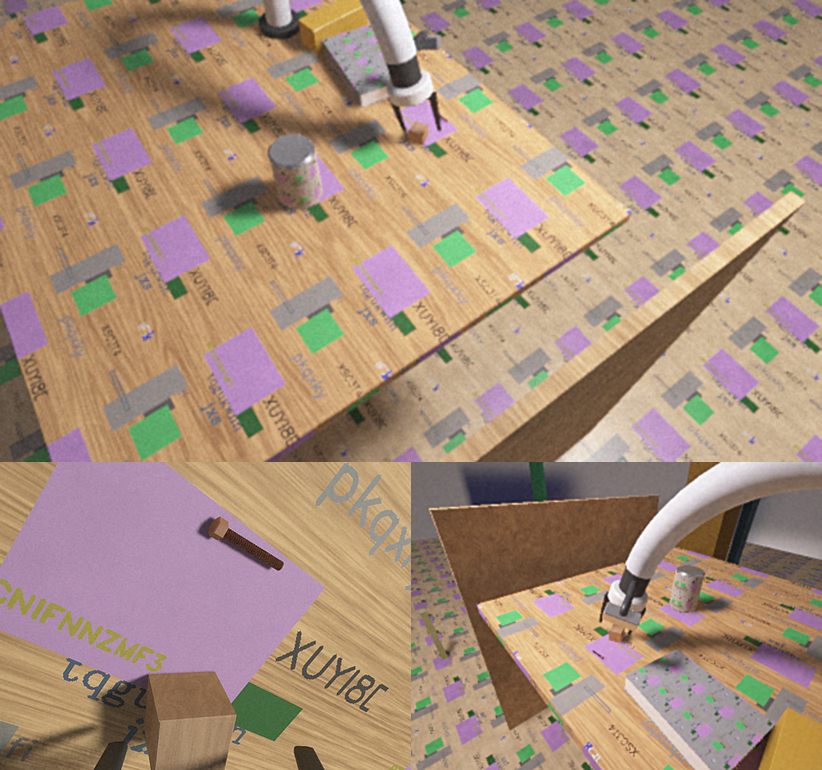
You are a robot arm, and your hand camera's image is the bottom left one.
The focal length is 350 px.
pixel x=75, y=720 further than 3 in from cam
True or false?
true

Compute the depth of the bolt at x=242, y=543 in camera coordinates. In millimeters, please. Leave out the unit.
121

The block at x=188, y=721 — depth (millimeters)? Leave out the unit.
119

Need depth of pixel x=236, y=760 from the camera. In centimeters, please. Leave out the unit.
17.6

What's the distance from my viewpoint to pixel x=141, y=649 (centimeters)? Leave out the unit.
13.4

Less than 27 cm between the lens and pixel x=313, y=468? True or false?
true

